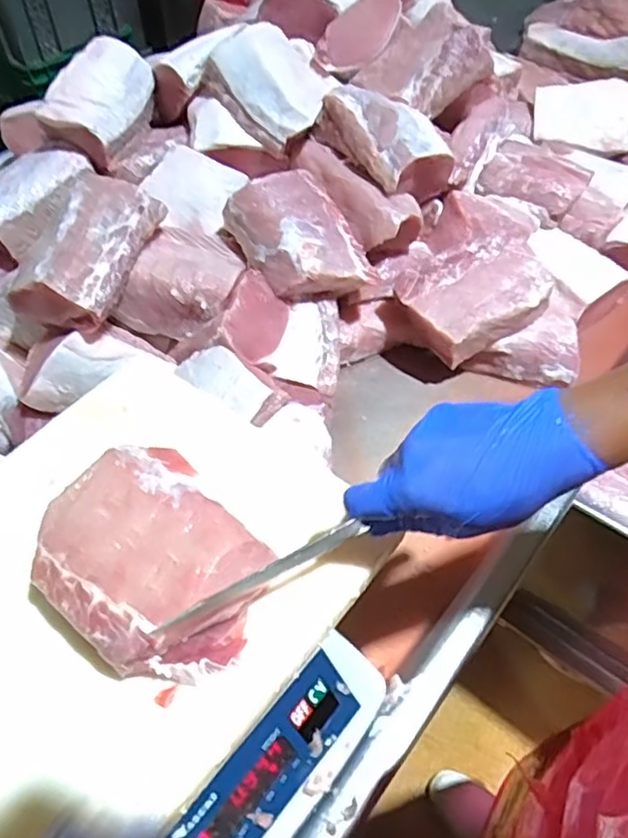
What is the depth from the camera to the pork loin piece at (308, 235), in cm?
76.7
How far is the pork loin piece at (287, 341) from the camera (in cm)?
76.5
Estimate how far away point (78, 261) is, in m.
0.66
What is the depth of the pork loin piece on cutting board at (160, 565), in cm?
43.1
